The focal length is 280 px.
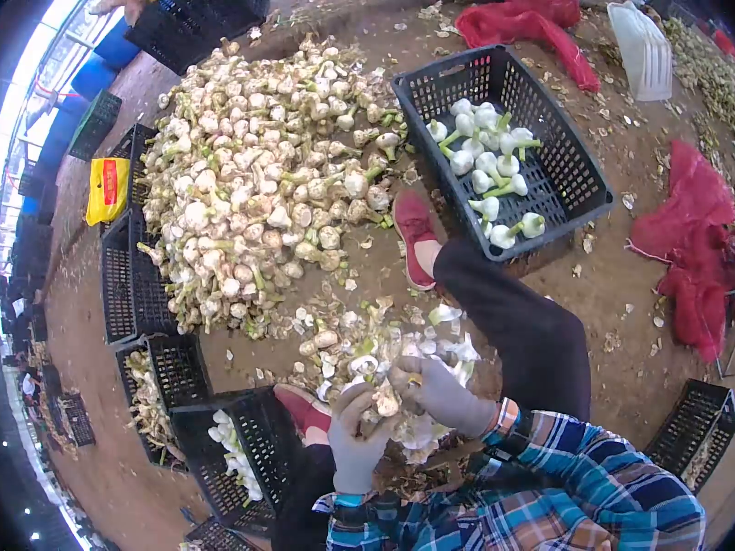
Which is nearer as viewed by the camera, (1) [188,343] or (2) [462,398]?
(2) [462,398]

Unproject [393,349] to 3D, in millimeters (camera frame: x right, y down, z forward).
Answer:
(62, 176, 660)

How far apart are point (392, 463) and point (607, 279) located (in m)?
0.78

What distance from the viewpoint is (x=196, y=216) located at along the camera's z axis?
1.755 feet

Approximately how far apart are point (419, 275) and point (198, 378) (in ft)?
2.65

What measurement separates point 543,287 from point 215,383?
3.455 ft

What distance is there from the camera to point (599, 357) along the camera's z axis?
0.54m

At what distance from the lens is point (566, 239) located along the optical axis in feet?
1.96

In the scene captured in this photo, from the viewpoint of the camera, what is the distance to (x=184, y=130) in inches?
22.88

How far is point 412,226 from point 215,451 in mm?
938

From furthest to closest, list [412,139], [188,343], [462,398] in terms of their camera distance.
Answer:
[188,343]
[412,139]
[462,398]

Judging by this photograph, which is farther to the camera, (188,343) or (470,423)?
(188,343)

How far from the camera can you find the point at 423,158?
27.43 inches

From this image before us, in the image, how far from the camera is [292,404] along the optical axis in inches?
25.00

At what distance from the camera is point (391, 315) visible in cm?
69.5

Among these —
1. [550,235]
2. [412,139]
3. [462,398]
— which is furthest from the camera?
[412,139]

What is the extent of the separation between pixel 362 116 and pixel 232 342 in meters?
0.81

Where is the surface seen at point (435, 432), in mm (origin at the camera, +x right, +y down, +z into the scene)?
(148, 348, 545)

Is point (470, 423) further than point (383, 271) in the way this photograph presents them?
No

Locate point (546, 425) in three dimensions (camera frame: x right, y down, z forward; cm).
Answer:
(22.8, 19.1, 27.0)

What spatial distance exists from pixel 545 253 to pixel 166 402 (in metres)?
1.15

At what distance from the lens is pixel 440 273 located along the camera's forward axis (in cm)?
54.6

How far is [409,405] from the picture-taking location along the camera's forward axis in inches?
13.44
